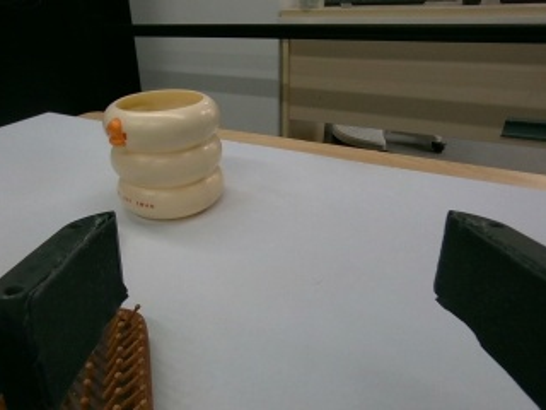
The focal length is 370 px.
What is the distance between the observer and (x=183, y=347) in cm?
21.3

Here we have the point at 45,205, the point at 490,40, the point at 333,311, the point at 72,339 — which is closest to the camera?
the point at 72,339

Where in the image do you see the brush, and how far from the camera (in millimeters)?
[120, 366], 180 millimeters

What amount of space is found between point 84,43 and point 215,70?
1.790 ft

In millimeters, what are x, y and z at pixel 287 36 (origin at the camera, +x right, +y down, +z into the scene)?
(42, -518, 1145)

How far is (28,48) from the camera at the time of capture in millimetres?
1037

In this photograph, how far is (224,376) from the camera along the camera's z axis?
19.7 cm

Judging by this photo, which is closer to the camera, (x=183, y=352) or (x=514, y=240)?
(x=514, y=240)

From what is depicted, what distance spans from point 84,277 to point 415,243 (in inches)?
10.91

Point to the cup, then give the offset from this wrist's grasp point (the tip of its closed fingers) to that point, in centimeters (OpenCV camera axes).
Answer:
[164,154], offset (-9.1, -4.8, 19.0)

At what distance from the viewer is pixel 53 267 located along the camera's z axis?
0.066 m

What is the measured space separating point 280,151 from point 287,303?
0.897 feet

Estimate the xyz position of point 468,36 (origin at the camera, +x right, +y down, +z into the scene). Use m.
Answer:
(0.484, -0.419, 0.953)

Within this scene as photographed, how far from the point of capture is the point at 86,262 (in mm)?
76

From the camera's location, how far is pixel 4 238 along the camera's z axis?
30.6cm

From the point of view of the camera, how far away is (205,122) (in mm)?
309

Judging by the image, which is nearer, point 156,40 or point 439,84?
point 439,84

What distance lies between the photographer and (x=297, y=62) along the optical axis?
1477mm

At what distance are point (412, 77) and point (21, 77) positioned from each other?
1.260 meters
